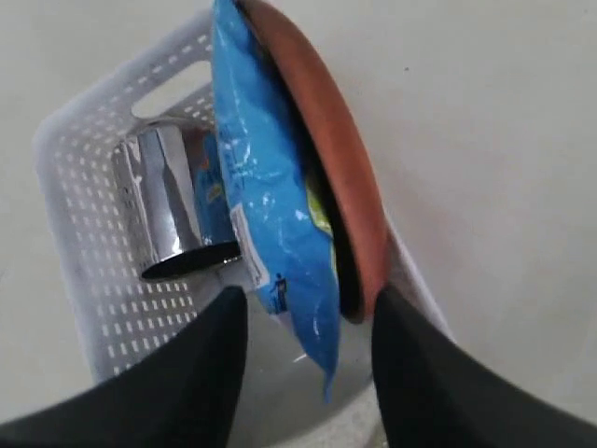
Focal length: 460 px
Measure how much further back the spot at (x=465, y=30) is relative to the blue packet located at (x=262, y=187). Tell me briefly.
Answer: The spot at (x=465, y=30) is 121 mm farther back.
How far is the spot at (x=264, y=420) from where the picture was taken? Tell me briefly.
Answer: 260 mm, roughly.
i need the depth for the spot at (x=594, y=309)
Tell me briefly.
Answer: Somewhere near 214 mm.
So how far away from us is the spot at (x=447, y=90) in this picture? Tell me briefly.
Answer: 257 mm from the camera.
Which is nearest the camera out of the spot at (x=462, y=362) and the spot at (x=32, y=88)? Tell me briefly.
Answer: The spot at (x=462, y=362) is nearer.
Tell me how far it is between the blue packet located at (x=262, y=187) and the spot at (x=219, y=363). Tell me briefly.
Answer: I get 59 mm.
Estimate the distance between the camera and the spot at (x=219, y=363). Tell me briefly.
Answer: 94 mm.
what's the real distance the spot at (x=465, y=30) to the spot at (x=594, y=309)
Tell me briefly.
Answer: Roughly 159 mm.
